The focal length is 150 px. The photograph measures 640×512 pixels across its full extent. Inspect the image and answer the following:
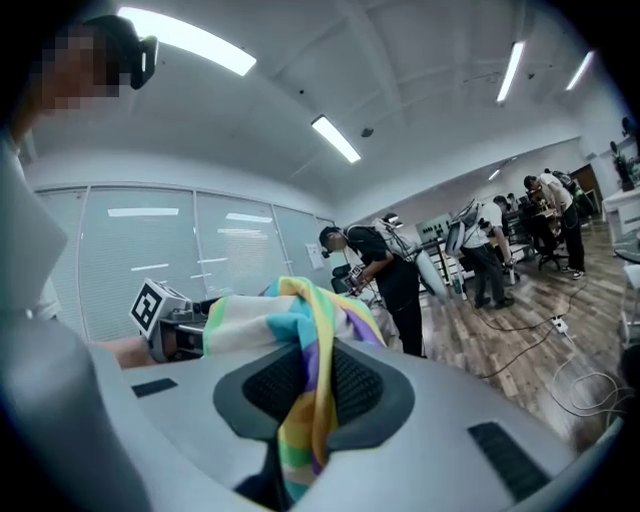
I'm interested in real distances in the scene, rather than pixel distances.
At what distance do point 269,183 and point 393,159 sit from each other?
9.230 ft

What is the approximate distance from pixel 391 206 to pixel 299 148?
237.0cm

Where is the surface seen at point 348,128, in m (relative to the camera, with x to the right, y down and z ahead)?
(0.521, -2.389, 2.355)

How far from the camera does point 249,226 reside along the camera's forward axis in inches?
67.40

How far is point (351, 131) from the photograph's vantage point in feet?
7.992

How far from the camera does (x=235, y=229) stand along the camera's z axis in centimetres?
154.8

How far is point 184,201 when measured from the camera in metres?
1.144

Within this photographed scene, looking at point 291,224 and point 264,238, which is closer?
point 264,238

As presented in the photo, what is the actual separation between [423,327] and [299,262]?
1941mm

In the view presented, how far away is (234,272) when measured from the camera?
55.15 inches

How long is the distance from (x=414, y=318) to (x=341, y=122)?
3100mm

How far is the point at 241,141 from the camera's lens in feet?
6.265

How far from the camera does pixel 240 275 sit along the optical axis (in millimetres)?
1441

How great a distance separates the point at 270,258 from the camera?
71.86 inches

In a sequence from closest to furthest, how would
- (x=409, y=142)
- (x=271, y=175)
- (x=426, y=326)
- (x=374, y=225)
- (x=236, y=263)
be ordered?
(x=374, y=225), (x=236, y=263), (x=426, y=326), (x=271, y=175), (x=409, y=142)

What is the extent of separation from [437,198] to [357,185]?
3430 mm

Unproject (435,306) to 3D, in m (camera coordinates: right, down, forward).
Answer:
(1.849, 0.793, 2.018)

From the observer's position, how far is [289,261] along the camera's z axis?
81.60 inches

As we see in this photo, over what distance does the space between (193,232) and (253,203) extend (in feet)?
2.941

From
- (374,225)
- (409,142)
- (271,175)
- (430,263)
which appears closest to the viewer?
(430,263)

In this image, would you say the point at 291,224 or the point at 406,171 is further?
the point at 406,171

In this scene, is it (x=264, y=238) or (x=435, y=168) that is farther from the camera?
(x=435, y=168)

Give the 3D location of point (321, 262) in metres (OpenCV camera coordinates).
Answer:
(0.018, 0.107, 2.662)
